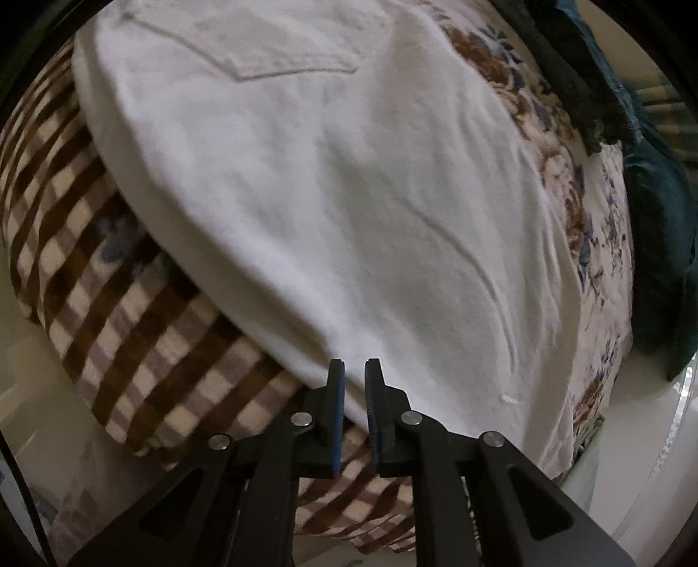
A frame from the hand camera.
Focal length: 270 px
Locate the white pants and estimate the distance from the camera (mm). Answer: x=349, y=196, 157 mm
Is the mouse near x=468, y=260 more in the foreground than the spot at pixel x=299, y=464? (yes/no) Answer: I can't see the mouse here.
